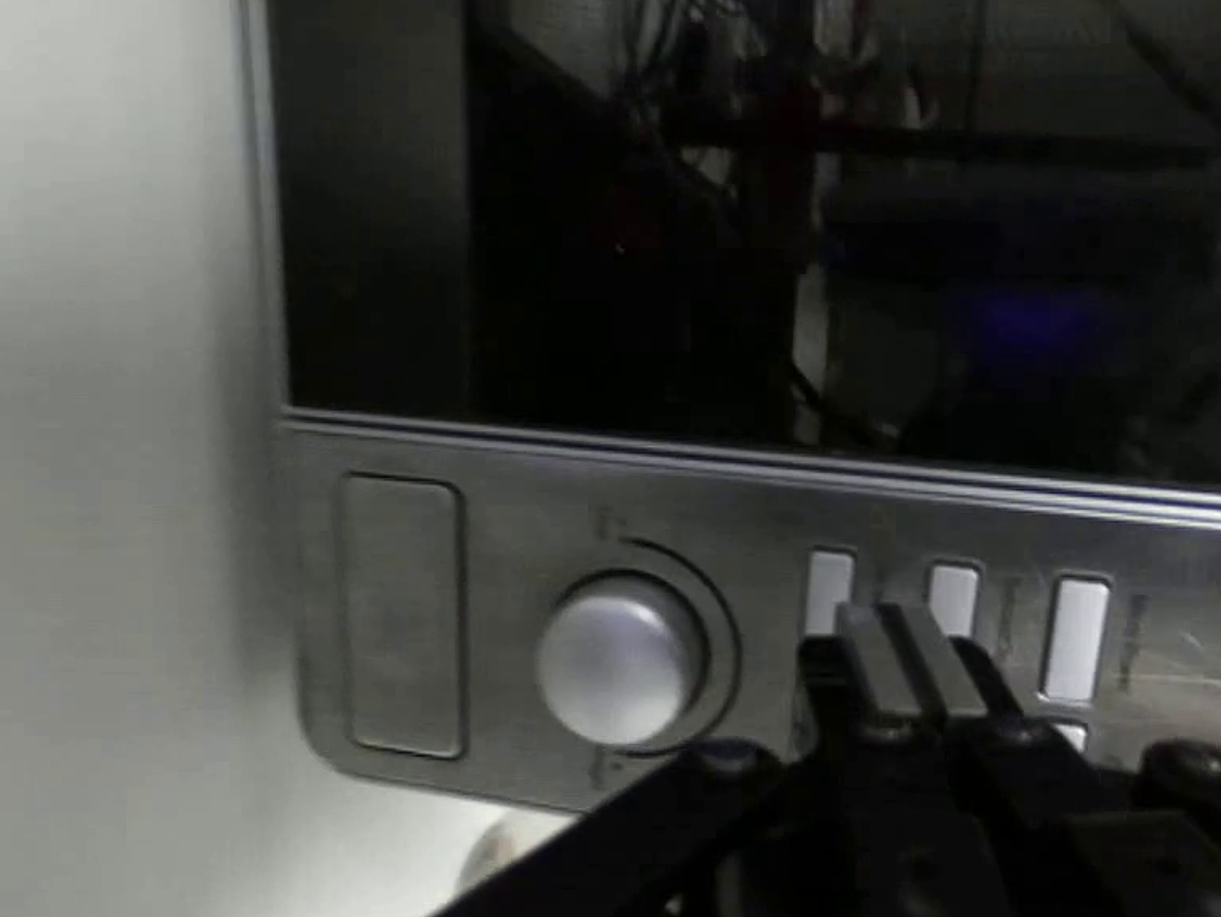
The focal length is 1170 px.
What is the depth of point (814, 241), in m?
0.204
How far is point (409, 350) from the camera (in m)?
0.225
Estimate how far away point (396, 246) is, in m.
0.220
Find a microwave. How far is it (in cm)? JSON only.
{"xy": [1108, 308], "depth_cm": 19.5}
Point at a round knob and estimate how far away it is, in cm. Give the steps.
Location: (622, 642)
Opposite edges: (560, 720), (680, 600)
Span in pixels = √((680 − 560)² + (720 − 600)²) = 170 px
Physical span ≈ 3.3 cm
Depth = focal length × physical span ÷ span in pixels = 1170 × 3.3 ÷ 170 = 22.7 cm
